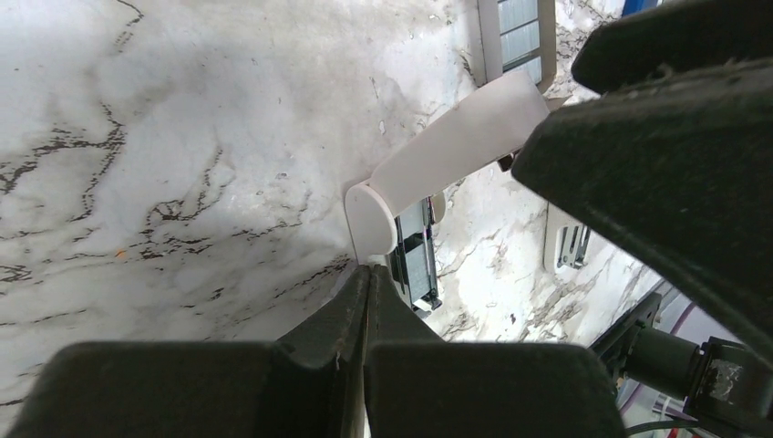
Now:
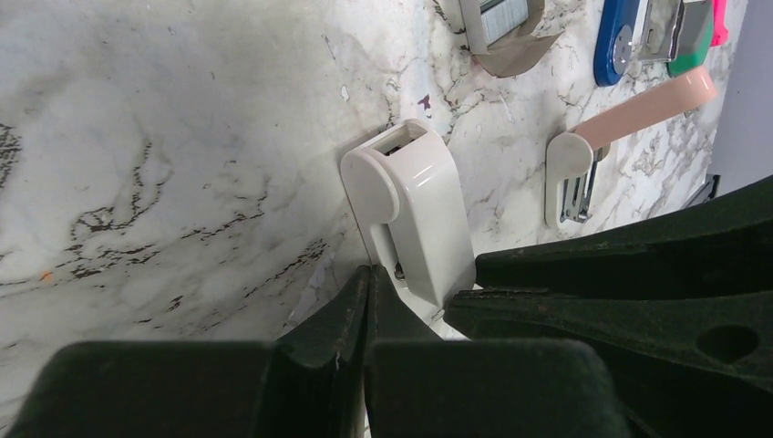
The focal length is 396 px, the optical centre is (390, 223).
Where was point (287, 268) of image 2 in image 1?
[314, 276]
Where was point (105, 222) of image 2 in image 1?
[174, 212]
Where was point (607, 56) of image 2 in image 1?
hidden
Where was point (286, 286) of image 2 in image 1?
[311, 292]
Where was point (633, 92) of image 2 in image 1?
hidden
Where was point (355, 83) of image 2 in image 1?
[391, 120]
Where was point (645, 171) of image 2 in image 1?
hidden
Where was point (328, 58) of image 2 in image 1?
[372, 97]
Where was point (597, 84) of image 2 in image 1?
hidden
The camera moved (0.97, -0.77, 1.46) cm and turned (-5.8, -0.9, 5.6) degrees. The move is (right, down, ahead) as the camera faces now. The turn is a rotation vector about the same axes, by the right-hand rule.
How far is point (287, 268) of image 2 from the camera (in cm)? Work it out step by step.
In image 1: (314, 276)
Lens distortion: small
Without the rotation = (314, 276) rotated by (5.8, 0.9, -5.6) degrees = (325, 242)
Disparity in x = 325 - 287 = 38 px
Pixels from centre = 325 - 390 = -65 px
Depth = (focal length × move right - pixels from centre × move ahead) / disparity = (396 × 0.97 - (-65) × 1.46) / 38 = (384.12 - (-94.9)) / 38 = 479.02 / 38 = 12.6 cm
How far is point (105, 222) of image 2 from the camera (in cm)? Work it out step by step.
In image 1: (174, 212)
Lens distortion: small
Without the rotation = (174, 212) rotated by (5.8, 0.9, -5.6) degrees = (179, 193)
Disparity in x = 179 - 105 = 74 px
Pixels from centre = 179 - 390 = -211 px
Depth = (focal length × move right - pixels from centre × move ahead) / disparity = (396 × 0.97 - (-211) × 1.46) / 74 = (384.12 - (-308.06)) / 74 = 692.18 / 74 = 9.4 cm
